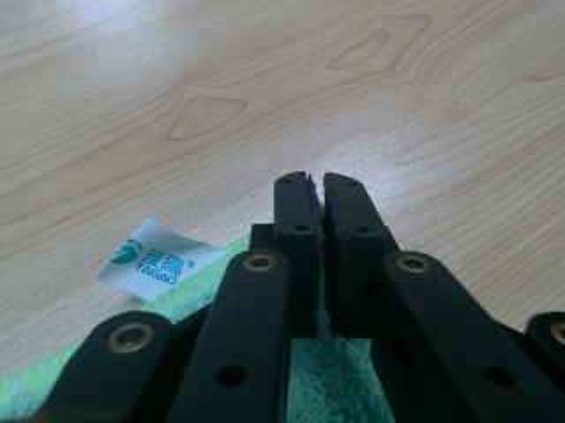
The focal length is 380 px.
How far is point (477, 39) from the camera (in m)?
0.17
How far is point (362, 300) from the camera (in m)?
0.08
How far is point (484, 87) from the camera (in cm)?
16.0
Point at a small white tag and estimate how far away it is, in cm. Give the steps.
Position in the image: (158, 258)
Endpoints: (145, 299), (174, 234)
Apparent size = sqrt((174 - 145)^2 + (299 - 234)^2) = 71 px
Actual size: about 1.7 cm
Depth = focal length * actual size / apparent size = 380 * 1.7 / 71 = 9.1 cm
